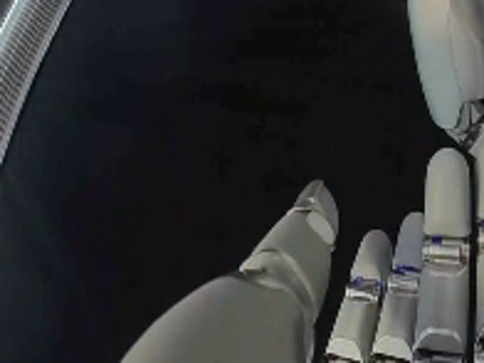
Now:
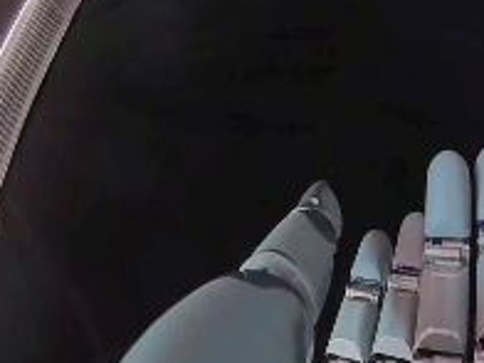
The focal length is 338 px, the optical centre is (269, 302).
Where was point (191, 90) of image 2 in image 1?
[194, 68]
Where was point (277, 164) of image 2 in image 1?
[278, 142]
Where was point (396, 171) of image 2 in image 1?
[394, 153]
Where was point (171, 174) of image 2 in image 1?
[173, 150]
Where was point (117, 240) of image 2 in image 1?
[119, 215]
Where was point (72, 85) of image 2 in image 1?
[74, 61]
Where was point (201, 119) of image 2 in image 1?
[203, 97]
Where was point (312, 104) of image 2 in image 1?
[313, 85]
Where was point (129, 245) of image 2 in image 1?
[131, 219]
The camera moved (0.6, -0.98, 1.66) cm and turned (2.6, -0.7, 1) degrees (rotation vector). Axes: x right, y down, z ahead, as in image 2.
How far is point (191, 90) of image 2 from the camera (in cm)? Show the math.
Match in image 1: (194, 68)
Lens distortion: too large to triangulate
Depth: about 71.5 cm
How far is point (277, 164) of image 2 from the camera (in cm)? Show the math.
Match in image 1: (278, 142)
Lens distortion: too large to triangulate
Depth: about 60.8 cm
